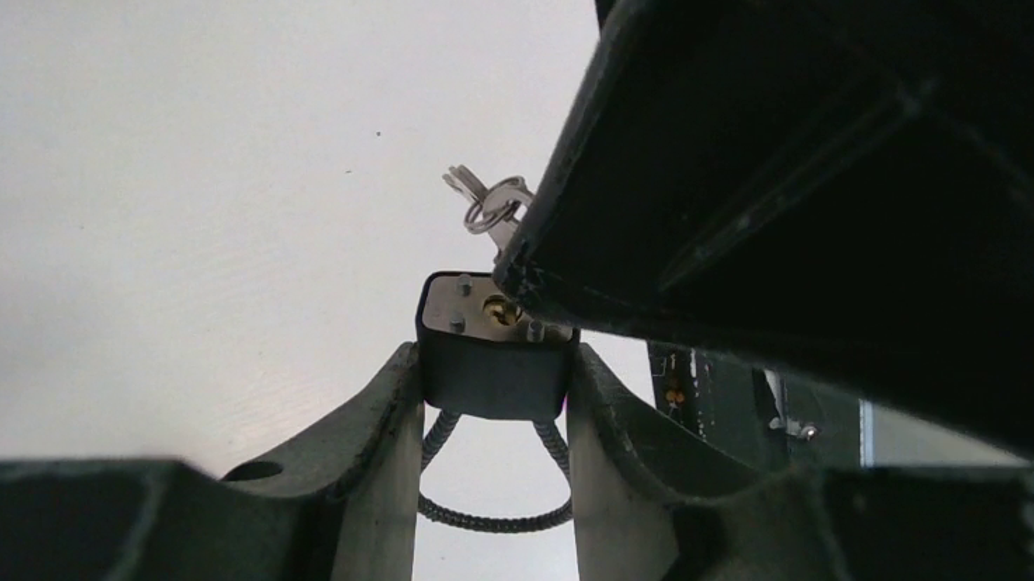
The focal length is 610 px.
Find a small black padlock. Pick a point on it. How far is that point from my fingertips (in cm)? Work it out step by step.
Where the fingertips would meet: pixel (499, 354), depth ≈ 14.9 cm
Small black padlock: pixel (494, 357), depth ≈ 12.1 cm
Forward = object depth - fingertip depth = 12.1 - 14.9 = -2.8 cm
Right of the fingertips ≈ -0.1 cm
Down from the fingertips ≈ -0.3 cm
Total distance = sqrt(forward^2 + right^2 + down^2) = sqrt((-2.8)^2 + (-0.1)^2 + (-0.3)^2) = 2.8 cm
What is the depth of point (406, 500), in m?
0.101
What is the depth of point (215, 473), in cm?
30.8
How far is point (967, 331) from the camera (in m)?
0.065
